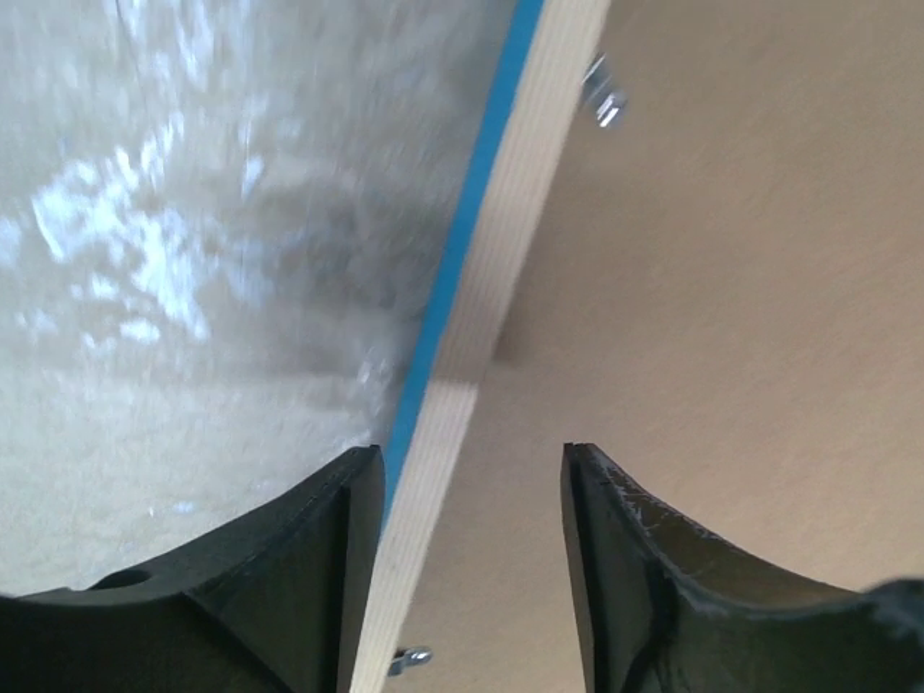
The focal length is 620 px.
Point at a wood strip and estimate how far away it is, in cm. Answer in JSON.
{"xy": [566, 51], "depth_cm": 14.8}
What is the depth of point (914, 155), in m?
0.19
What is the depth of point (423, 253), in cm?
16.1
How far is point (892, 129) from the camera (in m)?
0.18
